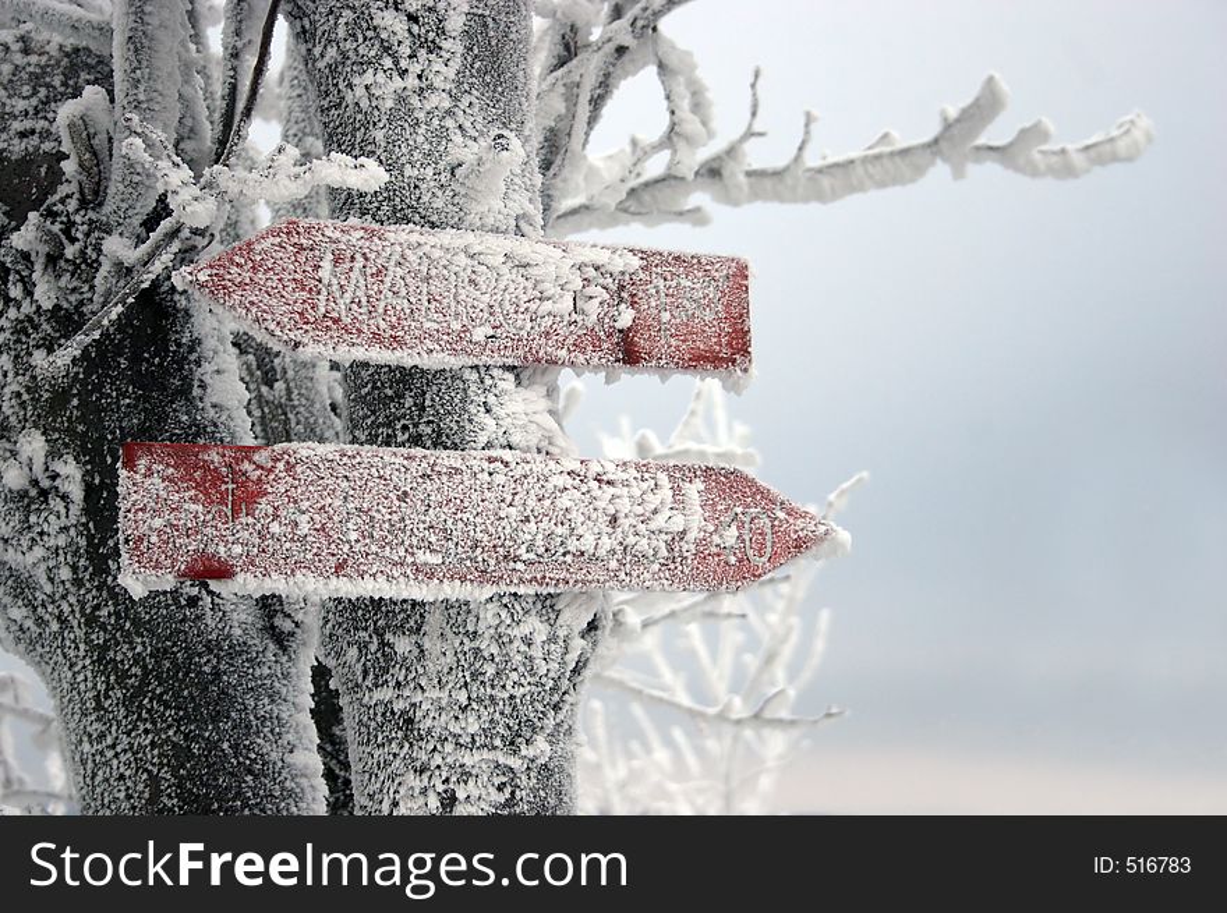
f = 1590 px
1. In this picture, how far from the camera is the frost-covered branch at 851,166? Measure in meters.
It's about 1.251m away.
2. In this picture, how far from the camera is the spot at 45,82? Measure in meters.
It's about 1.003m away.
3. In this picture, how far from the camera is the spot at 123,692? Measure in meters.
It's about 0.964m away.
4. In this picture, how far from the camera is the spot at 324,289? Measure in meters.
It's about 0.846m away.
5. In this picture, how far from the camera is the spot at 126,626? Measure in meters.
It's about 0.962m away.
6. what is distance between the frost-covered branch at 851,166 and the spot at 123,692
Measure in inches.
I get 26.5in.
